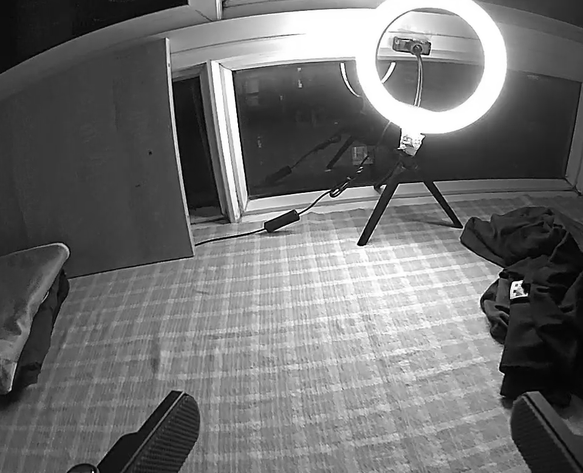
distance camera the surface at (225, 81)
65.6 centimetres
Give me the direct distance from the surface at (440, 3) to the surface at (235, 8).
35.7 centimetres
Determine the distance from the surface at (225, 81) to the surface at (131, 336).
47.0 centimetres
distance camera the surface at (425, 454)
30.4 centimetres
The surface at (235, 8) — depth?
59.7 centimetres
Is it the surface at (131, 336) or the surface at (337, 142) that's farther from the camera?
The surface at (337, 142)
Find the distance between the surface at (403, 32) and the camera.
58.4 centimetres
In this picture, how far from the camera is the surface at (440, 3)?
47.7 centimetres
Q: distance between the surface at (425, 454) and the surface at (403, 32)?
65.6 centimetres
